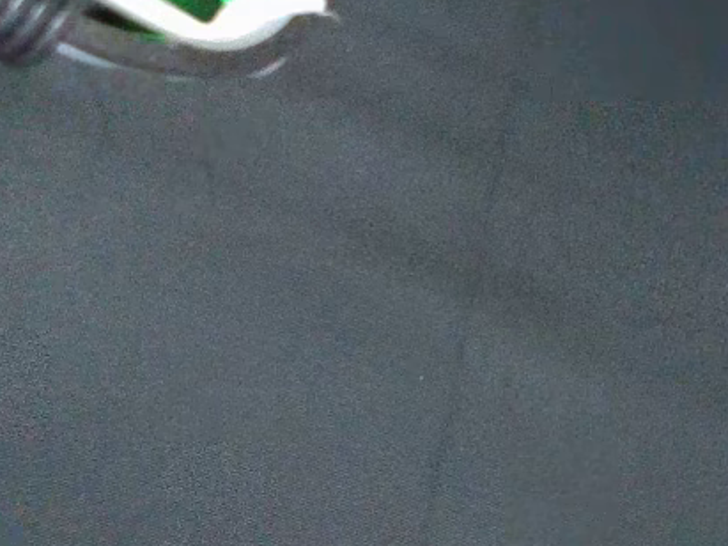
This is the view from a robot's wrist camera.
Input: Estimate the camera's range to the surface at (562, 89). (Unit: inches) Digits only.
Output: 15.4
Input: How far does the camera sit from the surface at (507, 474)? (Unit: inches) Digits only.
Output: 12.4
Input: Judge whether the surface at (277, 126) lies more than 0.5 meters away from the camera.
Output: No.
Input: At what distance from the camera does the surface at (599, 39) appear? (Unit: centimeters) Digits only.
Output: 40.8
